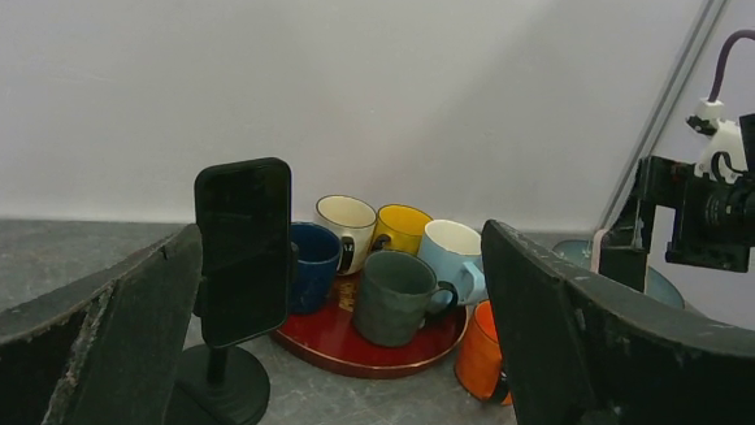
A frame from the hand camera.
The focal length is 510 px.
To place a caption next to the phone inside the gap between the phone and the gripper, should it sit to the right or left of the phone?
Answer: right
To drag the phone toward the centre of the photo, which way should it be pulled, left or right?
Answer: right
